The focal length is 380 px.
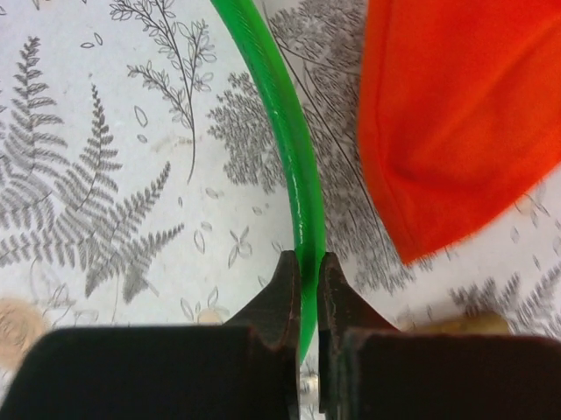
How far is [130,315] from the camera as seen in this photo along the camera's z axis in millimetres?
189

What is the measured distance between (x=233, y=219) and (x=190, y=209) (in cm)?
2.0

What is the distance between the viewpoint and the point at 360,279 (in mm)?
175

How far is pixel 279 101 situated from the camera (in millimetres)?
126

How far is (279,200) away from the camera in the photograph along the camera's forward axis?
170 millimetres

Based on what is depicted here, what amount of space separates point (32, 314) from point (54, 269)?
0.028m

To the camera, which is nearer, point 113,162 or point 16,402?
point 16,402

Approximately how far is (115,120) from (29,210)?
59 mm

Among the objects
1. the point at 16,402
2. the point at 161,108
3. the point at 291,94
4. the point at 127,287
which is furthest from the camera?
the point at 127,287

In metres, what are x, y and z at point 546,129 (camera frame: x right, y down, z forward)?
(0.109, -0.033, 0.145)

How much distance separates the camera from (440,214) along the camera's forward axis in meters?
0.145

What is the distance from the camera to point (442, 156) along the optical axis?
0.151 m

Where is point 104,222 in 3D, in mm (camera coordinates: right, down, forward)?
(-79, 6, 179)

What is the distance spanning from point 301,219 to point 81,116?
4.23 inches

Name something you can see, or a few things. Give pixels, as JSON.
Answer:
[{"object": "green cable", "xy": [289, 149]}]

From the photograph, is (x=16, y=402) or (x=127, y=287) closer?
(x=16, y=402)

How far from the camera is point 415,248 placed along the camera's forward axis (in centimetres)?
14.3

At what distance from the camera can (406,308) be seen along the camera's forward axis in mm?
176
